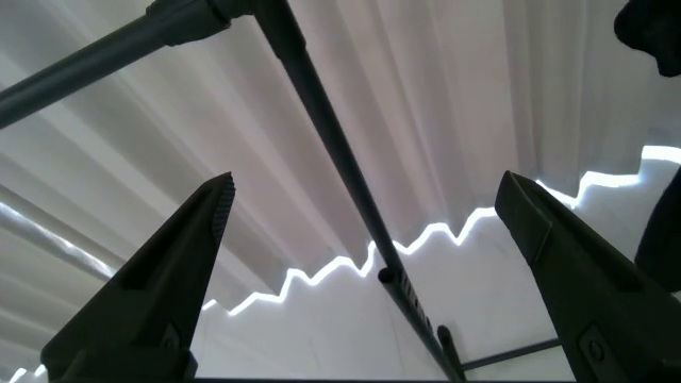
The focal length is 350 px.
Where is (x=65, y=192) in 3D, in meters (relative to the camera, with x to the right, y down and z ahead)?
(-0.754, -0.002, 0.949)

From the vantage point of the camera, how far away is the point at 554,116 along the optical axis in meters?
1.004

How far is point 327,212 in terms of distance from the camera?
1159 mm

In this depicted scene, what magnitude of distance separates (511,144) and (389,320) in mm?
683

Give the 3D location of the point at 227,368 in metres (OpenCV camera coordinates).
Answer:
(-0.406, 0.649, 1.264)

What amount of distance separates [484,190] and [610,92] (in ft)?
1.465

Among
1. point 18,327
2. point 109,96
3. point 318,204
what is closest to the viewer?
point 109,96

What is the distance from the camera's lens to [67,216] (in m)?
1.013

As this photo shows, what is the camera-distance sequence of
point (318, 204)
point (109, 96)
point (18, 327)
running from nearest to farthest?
point (109, 96) → point (318, 204) → point (18, 327)

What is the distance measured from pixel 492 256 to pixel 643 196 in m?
0.507

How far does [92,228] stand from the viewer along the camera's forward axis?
41.74 inches

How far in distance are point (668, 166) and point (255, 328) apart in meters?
1.533

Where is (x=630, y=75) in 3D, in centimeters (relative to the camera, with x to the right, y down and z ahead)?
(79.0, -31.8, 92.0)

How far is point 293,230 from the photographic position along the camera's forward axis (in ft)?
3.955

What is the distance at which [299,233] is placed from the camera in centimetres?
122.4

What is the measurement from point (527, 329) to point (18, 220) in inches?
59.70

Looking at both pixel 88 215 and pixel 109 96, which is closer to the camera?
pixel 109 96

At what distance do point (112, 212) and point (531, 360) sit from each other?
1.273m

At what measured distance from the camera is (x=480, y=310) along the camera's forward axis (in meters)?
1.067

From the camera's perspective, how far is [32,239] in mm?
1061

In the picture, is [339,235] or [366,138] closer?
[366,138]

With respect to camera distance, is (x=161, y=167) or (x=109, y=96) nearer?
(x=109, y=96)

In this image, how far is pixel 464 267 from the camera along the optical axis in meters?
1.169
